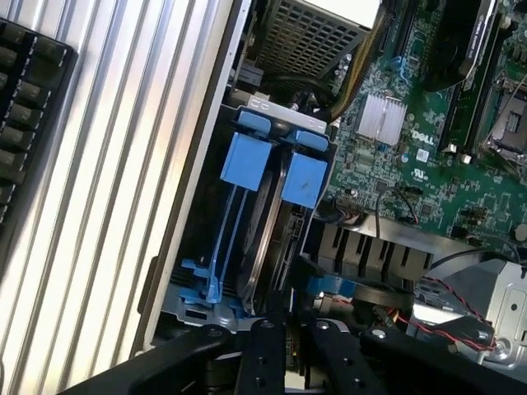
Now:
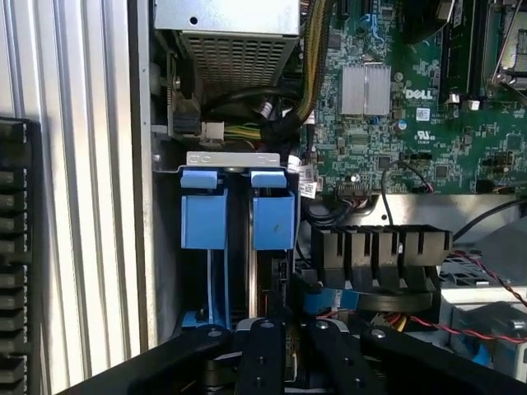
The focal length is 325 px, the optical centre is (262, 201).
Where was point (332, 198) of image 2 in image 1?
[329, 205]
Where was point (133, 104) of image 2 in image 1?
[225, 34]
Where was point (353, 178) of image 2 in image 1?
[352, 193]
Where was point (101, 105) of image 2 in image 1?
[142, 59]
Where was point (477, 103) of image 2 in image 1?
[468, 158]
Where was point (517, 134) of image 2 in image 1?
[492, 196]
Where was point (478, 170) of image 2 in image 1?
[456, 218]
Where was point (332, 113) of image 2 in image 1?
[348, 130]
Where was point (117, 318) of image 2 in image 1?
[86, 269]
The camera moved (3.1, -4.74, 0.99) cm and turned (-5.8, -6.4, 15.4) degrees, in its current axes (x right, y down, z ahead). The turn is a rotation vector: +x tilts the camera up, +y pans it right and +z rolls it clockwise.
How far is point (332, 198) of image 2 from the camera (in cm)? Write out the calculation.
Match in image 1: (329, 205)
Lens distortion: small
With the camera's turn undone = (329, 205) rotated by (5.8, 6.4, -15.4) degrees = (362, 148)
Disparity in y = 148 − 198 = -50 px
Pixels from centre = 148 − 201 = -53 px
Depth = (focal length × move down − pixels from centre × move ahead) ÷ disparity = (325 × (-4.74) − (-53) × 0.99) ÷ (-50) = (-1540.5 − (-52.47)) ÷ (-50) = -1488.03 ÷ (-50) = 29.8 cm
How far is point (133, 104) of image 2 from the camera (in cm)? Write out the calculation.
Match in image 1: (225, 34)
Lens distortion: small
With the camera's turn undone = (225, 34) rotated by (5.8, 6.4, -15.4) degrees = (211, 5)
Disparity in y = 5 − 104 = -99 px
Pixels from centre = 5 − 201 = -196 px
Depth = (focal length × move down − pixels from centre × move ahead) ÷ disparity = (325 × (-4.74) − (-196) × 0.99) ÷ (-99) = (-1540.5 − (-194.04)) ÷ (-99) = -1346.46 ÷ (-99) = 13.6 cm
